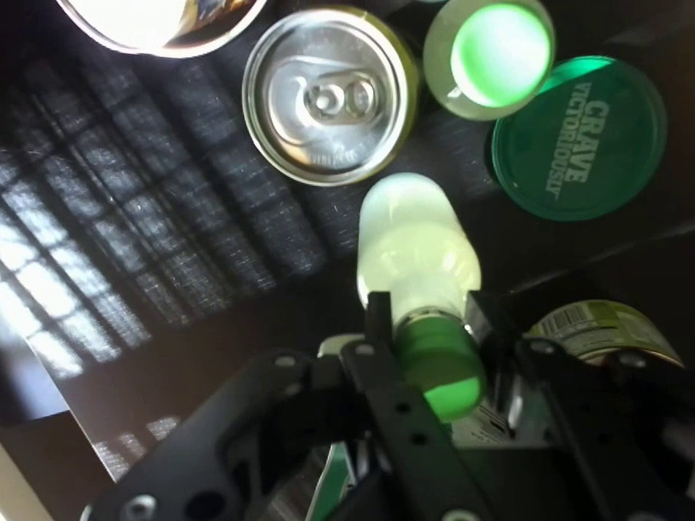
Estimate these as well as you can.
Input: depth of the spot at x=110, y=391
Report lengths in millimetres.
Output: Close to 423 millimetres.
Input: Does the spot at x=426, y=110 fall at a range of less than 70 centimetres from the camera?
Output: yes
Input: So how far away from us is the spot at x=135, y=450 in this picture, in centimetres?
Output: Somewhere near 44.1 centimetres.
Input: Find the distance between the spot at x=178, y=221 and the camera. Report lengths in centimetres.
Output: 35.8 centimetres or so.
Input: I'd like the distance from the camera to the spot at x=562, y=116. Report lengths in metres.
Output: The camera is 0.289 metres from the spot at x=562, y=116.
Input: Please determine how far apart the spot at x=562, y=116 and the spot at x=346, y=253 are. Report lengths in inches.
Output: Best guess: 5.8 inches.
